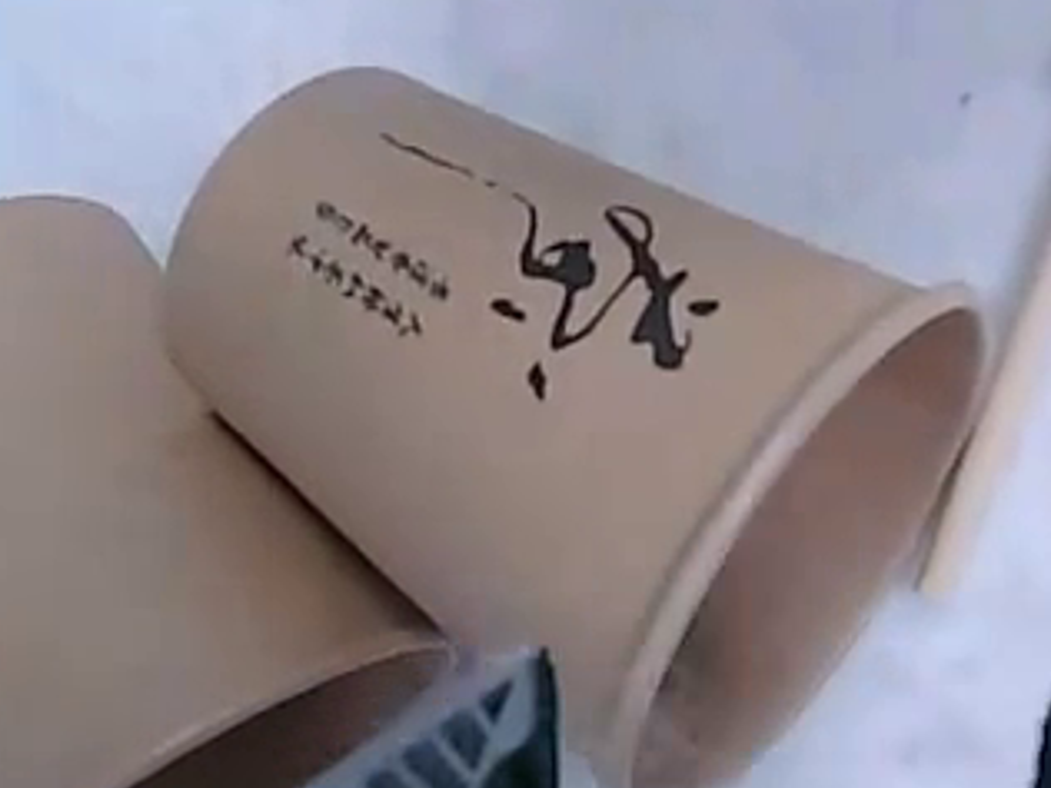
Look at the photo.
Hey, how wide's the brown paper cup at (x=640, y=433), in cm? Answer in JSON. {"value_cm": 5.7}
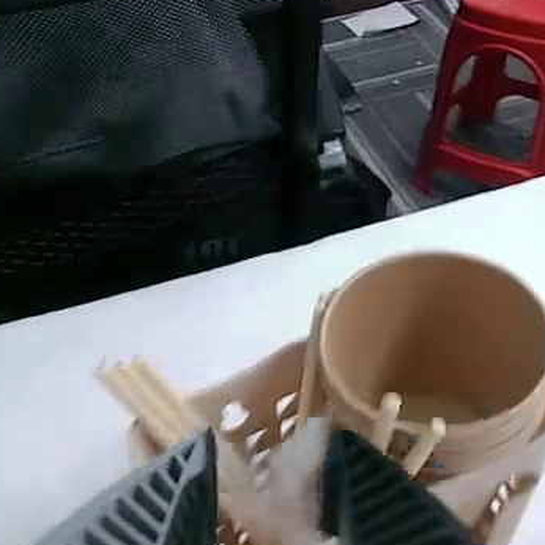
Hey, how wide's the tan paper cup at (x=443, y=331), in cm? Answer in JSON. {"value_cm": 7.3}
